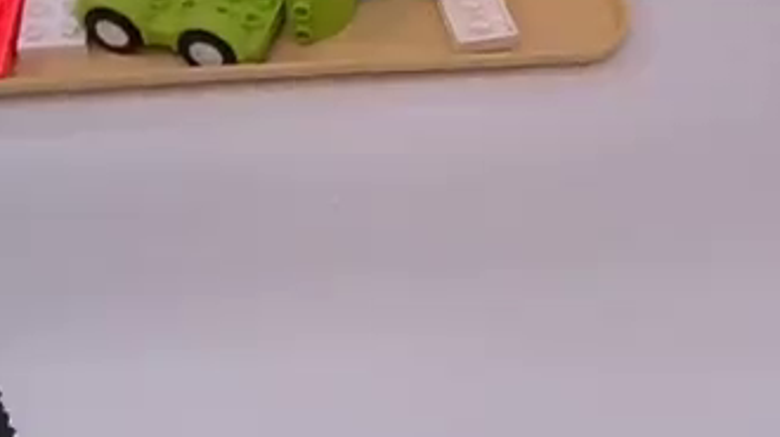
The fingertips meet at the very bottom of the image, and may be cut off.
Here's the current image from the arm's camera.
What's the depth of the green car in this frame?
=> It's 45.1 cm away.
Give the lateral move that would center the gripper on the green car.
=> Looks like 13.2 cm left.
